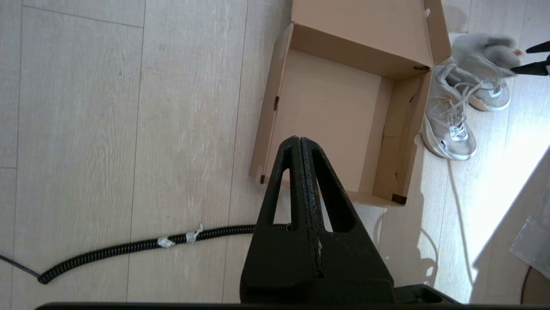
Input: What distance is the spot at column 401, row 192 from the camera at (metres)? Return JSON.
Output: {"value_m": 0.617}
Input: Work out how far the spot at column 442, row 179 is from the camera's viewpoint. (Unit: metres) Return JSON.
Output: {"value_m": 0.787}
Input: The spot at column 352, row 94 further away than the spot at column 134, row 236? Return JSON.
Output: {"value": true}
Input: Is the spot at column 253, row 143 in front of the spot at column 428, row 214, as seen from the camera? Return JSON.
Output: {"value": true}
